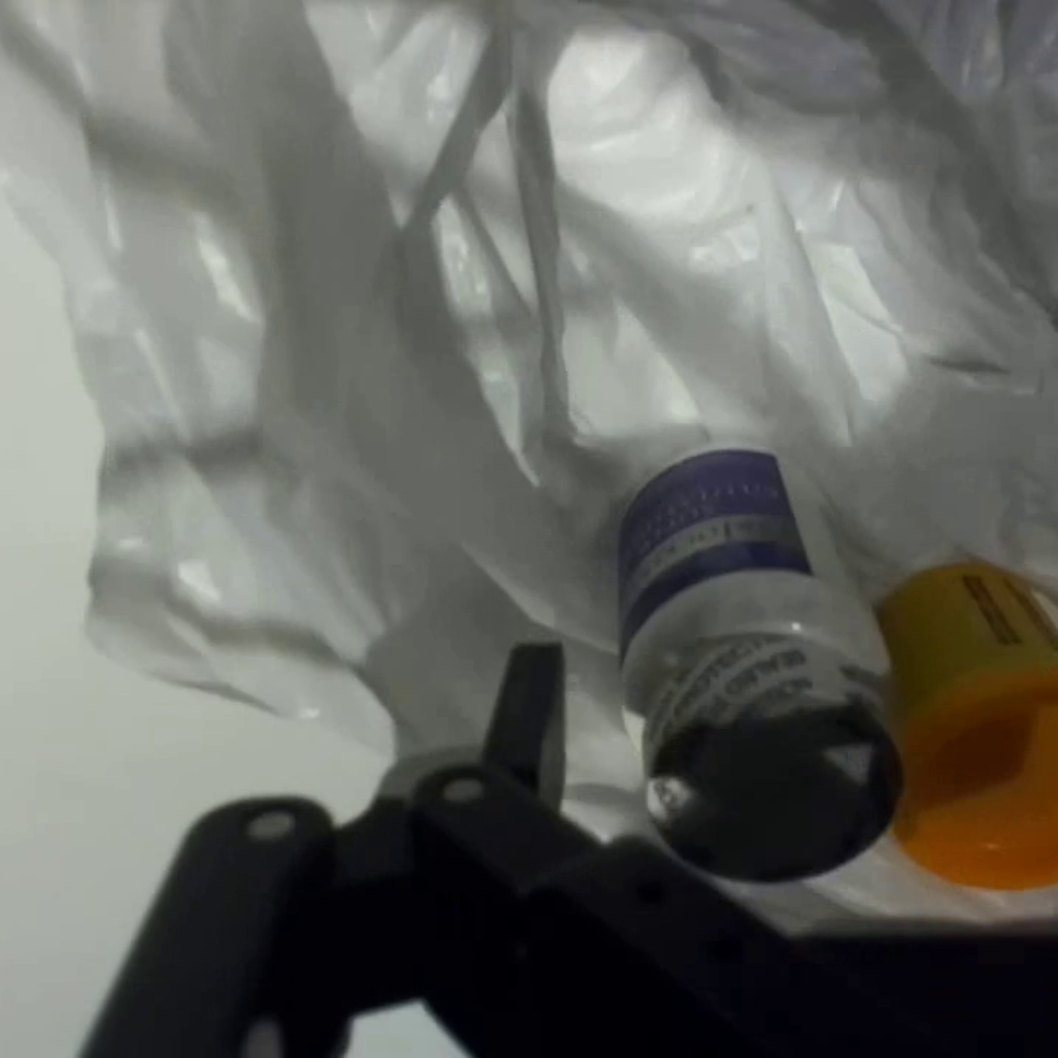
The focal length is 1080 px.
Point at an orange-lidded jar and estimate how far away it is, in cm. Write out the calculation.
Position in the image: (1016, 781)
Edge pixels: (1006, 572), (1027, 889)
Size in pixels = sqrt((1027 - 1006)^2 + (889 - 572)^2) = 318 px
Physical size ≈ 6.4 cm
Distance from the camera = focal length * physical size / size in pixels = 1080 * 6.4 / 318 = 21.7 cm
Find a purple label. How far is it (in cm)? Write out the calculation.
Position in the image: (722, 545)
Edge pixels: (619, 572), (788, 497)
Size in pixels = sqrt((788 - 619)^2 + (572 - 497)^2) = 185 px
Physical size ≈ 3.4 cm
Distance from the camera = focal length * physical size / size in pixels = 1080 * 3.4 / 185 = 19.8 cm
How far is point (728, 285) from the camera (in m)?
0.201
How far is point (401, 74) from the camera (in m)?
0.151
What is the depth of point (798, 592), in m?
0.171
